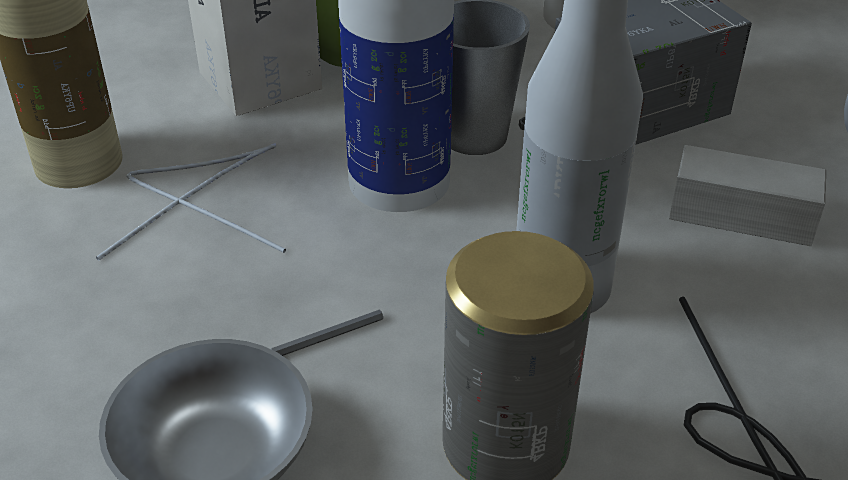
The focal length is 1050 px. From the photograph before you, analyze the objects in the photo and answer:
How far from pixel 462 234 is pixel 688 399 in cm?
18.2

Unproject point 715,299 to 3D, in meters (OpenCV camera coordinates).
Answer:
(0.175, 0.036, 0.629)

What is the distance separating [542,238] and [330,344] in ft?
0.558

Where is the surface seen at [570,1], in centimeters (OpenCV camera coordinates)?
(7.1, -11.5, 50.7)

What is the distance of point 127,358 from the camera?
1.943ft

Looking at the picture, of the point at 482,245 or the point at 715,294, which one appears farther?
the point at 715,294

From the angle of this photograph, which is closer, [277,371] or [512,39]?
[277,371]

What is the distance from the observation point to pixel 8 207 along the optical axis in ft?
2.276

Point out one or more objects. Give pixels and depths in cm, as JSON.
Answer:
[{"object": "can", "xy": [513, 355], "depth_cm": 45.4}, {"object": "bowl", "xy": [207, 415], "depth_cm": 55.6}]

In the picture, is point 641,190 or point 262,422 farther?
point 641,190

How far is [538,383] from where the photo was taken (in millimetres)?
467

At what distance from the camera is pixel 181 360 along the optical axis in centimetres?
55.9

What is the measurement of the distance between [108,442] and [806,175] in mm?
445

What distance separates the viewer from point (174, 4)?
90.2cm

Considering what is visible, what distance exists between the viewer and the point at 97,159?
2.312ft

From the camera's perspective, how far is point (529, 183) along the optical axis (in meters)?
0.572

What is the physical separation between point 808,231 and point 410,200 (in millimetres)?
252

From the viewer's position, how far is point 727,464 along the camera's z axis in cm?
53.8
